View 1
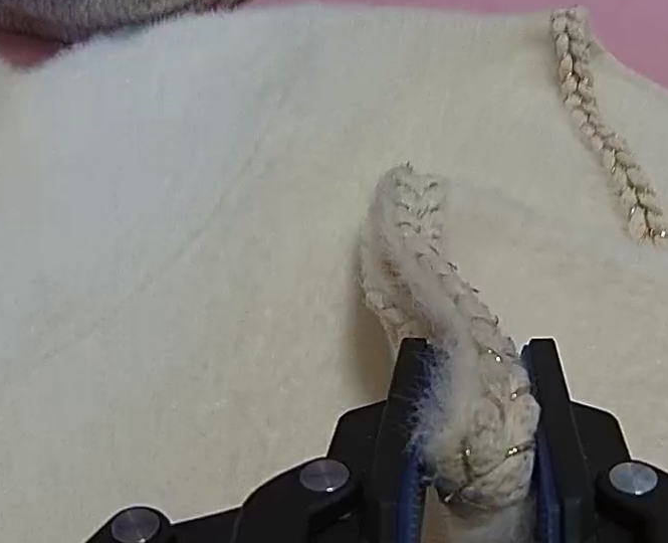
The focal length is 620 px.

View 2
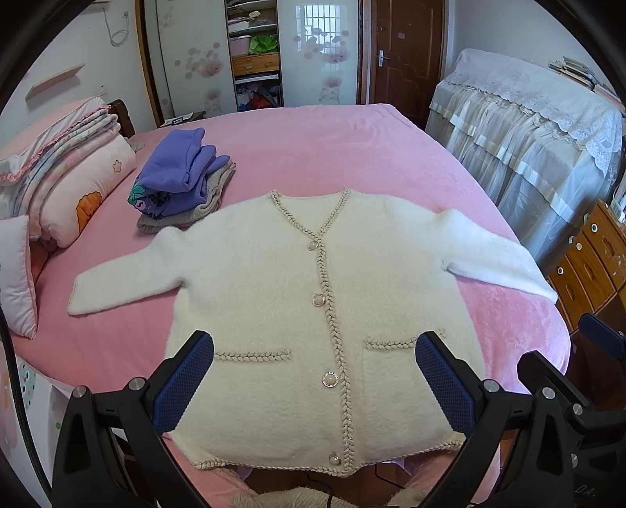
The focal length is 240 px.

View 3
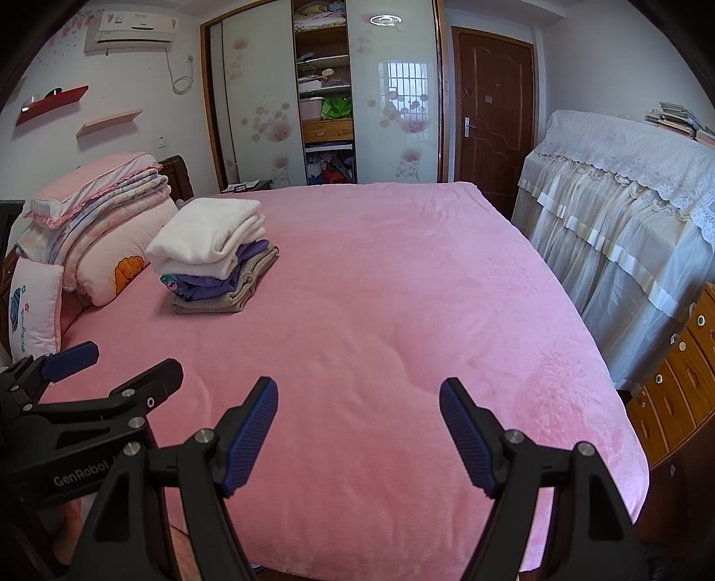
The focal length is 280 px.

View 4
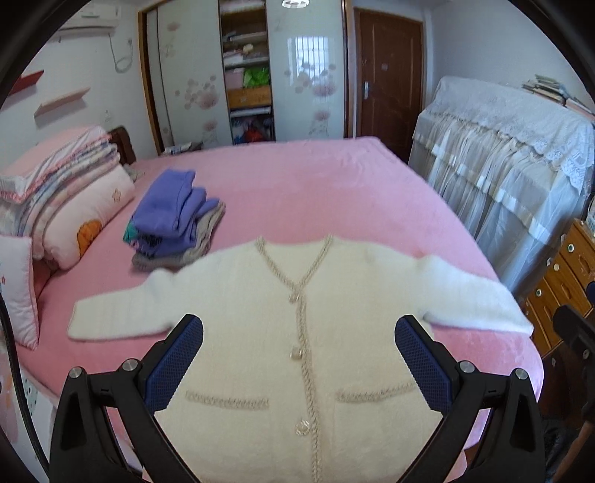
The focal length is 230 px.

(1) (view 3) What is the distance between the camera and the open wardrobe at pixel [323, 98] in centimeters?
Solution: 188.3 centimeters
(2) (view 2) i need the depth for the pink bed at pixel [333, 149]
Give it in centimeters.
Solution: 81.9 centimeters
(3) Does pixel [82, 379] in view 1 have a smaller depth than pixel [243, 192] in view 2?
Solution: yep
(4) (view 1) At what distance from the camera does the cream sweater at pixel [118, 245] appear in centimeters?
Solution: 18.9 centimeters
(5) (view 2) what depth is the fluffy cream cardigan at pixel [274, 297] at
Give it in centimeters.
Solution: 40.8 centimeters
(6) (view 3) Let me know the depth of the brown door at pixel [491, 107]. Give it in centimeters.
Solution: 199.2 centimeters
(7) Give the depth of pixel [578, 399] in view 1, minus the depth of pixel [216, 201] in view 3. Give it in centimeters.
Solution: -53.6 centimeters
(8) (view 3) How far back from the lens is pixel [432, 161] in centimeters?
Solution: 198.6 centimeters
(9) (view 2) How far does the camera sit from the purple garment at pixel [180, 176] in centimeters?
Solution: 48.2 centimeters
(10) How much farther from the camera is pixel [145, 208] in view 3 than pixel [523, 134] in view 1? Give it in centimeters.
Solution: 61.9 centimeters
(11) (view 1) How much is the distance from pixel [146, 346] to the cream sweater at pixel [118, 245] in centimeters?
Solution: 3.7 centimeters
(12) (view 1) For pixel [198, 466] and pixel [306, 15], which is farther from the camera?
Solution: pixel [306, 15]
